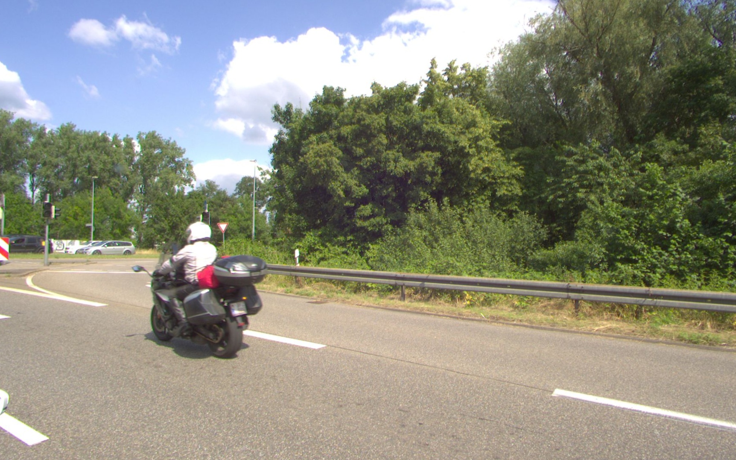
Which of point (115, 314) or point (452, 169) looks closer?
point (115, 314)

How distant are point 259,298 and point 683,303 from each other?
687 cm

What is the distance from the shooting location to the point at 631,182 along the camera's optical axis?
56.5ft

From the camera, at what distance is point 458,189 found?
24.3 meters

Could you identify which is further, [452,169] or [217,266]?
[452,169]

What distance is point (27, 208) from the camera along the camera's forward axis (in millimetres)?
74721

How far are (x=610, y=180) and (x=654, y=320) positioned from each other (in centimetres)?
1124

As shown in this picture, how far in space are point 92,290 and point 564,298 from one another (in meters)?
11.7

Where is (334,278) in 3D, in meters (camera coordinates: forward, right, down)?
(11.72, -0.93, 1.30)

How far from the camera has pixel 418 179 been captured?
23.6 m

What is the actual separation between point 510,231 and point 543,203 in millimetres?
5920

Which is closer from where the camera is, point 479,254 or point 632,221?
point 632,221

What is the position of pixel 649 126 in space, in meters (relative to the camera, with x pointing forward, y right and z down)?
(18.74, 12.83, -4.54)

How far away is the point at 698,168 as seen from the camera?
44.7 ft

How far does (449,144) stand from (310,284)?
12502 mm

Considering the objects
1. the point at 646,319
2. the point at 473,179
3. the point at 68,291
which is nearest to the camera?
the point at 646,319

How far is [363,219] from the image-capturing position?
22713 millimetres

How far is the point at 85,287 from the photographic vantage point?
40.0ft

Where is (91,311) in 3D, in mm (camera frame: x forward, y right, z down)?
(8572, -5552, 1561)

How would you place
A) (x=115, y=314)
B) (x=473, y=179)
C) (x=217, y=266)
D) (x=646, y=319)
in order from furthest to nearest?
1. (x=473, y=179)
2. (x=115, y=314)
3. (x=646, y=319)
4. (x=217, y=266)

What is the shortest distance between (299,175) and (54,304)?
760 inches

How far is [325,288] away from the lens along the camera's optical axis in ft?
41.9

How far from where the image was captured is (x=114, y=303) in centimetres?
940
